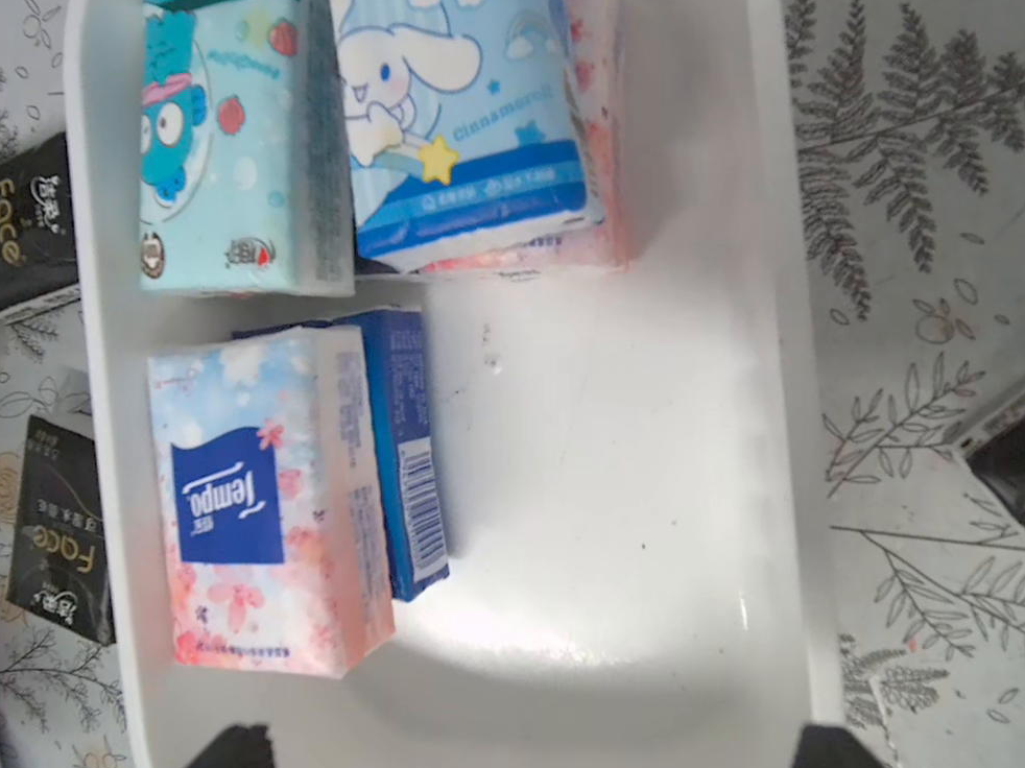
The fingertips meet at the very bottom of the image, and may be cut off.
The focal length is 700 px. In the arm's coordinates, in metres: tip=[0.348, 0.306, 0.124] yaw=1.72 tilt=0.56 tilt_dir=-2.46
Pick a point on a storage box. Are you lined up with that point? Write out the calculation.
Storage box: pixel (622, 442)
Going straight down, the gripper lands at: (650, 569)
Offset right in the picture: about -0.008 m
Offset up in the picture: about 0.033 m
Picture right, in the arm's axes = (cos(yaw), sin(yaw)) = (cos(1.72), sin(1.72)) = (-0.149, 0.989)
Picture up, in the arm's axes = (-sin(yaw), cos(yaw)) = (-0.989, -0.149)
Move = offset right * picture right + offset up * picture up = -0.008 * (-0.149, 0.989) + 0.033 * (-0.989, -0.149) = (-0.031, -0.013) m
Goal = tip + move = (0.348, 0.306) + (-0.031, -0.013) = (0.317, 0.293) m
Length of the move = sqrt((-0.031)^2 + (-0.013)^2) = 0.034 m
Lined up (within 0.02 m)? 0.034 >= 0.02, so no
